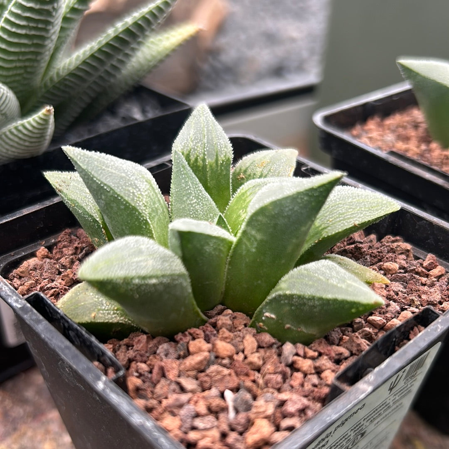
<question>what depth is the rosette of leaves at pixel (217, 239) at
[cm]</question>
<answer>about 13.9 centimeters</answer>
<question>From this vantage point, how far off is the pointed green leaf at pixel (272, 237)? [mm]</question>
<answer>about 142 millimeters</answer>
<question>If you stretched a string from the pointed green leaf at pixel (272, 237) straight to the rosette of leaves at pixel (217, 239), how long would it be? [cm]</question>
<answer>about 1.0 centimeters</answer>
